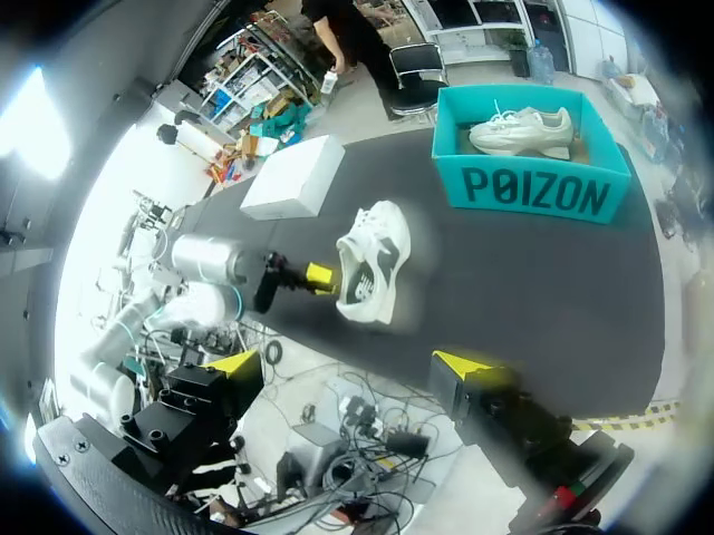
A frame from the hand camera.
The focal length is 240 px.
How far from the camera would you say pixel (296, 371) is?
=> 59.2 in
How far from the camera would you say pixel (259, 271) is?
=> 15.7 in
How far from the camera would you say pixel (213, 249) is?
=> 16.5 in
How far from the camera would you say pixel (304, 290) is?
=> 25.3 in
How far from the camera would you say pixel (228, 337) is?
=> 77.7 in
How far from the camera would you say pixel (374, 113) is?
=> 84.2 in
